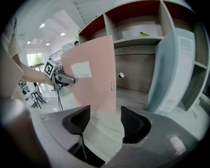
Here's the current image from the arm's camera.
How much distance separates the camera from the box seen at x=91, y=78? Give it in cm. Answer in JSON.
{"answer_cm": 17.6}
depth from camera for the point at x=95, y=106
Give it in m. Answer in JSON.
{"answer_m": 0.231}
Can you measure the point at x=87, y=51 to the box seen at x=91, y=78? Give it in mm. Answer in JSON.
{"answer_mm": 93}
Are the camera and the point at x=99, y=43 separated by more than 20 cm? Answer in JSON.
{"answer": false}
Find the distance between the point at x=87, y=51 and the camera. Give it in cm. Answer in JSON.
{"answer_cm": 14.1}
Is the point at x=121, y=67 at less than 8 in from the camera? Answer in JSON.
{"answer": false}
